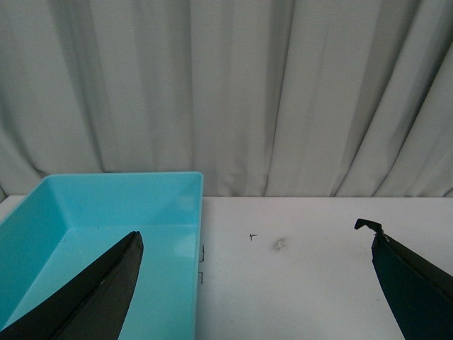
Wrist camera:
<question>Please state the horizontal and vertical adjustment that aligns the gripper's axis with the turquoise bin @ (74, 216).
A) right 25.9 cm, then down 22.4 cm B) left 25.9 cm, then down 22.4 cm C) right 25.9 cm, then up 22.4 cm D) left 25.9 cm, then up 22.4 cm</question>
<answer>B</answer>
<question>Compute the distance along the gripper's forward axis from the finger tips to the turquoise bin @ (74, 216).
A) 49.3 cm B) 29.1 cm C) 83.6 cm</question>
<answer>B</answer>
